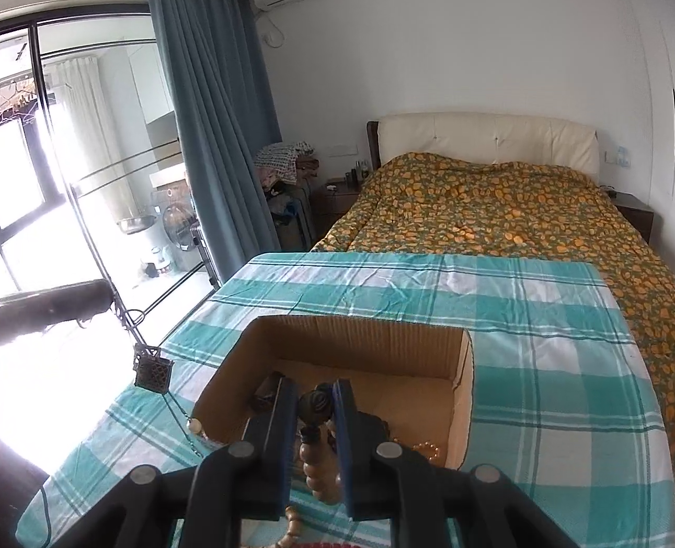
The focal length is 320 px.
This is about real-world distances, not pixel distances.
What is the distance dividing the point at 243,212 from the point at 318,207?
30.78 inches

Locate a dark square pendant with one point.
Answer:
[153, 369]

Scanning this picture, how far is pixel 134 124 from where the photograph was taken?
235.5cm

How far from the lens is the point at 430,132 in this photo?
2.022 meters

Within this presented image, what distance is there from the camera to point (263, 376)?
1.476 ft

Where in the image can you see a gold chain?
(426,447)

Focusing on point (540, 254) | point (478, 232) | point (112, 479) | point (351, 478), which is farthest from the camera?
point (478, 232)

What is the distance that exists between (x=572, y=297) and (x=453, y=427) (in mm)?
385

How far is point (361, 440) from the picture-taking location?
3.20 inches

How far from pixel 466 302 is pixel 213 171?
1611 millimetres

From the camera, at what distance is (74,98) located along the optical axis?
1890 millimetres

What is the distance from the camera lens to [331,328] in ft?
1.372

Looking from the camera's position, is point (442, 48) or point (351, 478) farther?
point (442, 48)

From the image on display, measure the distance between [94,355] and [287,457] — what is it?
7.685 ft

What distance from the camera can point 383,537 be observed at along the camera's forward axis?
23.5 cm

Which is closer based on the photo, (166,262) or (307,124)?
(307,124)

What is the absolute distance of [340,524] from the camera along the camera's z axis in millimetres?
256

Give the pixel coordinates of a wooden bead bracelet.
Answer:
(317,468)

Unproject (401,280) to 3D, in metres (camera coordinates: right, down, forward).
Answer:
(0.129, 0.013, 0.638)

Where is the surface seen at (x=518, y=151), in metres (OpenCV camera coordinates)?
(1.233, -0.848, 1.822)
